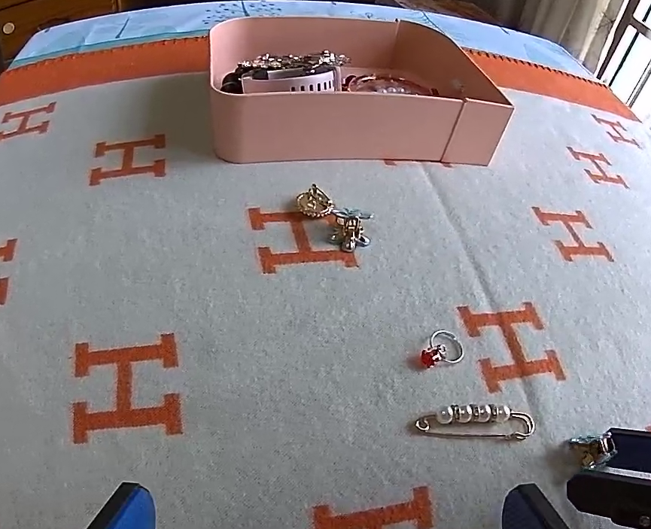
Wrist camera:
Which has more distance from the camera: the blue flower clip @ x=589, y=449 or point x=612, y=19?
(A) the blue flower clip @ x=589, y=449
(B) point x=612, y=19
B
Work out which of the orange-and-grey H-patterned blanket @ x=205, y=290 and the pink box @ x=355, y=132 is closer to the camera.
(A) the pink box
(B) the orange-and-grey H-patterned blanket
B
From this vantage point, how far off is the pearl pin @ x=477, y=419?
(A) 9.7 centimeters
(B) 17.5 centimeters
B
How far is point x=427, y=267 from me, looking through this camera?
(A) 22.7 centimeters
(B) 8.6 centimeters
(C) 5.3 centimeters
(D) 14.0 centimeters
A
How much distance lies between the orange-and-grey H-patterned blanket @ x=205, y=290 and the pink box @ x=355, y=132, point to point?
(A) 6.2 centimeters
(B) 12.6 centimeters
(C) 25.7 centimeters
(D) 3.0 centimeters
B
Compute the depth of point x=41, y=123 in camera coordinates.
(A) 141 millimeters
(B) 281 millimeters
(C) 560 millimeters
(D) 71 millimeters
B
